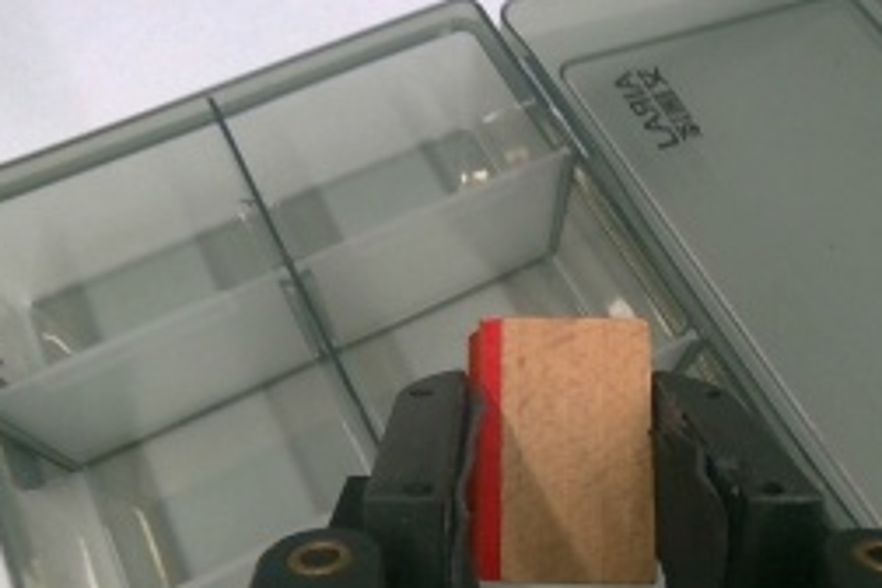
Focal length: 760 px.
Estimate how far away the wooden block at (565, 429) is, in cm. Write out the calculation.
True size ≈ 3.0 cm
Edge pixels: (565, 320), (565, 582)
Size in the image = 582 - 320 = 262 px
Distance from the camera = focal length * true size / size in the image = 760 * 3.0 / 262 = 8.7 cm
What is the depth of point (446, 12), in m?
0.173
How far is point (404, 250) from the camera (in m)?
0.159
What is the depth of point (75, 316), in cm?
18.6
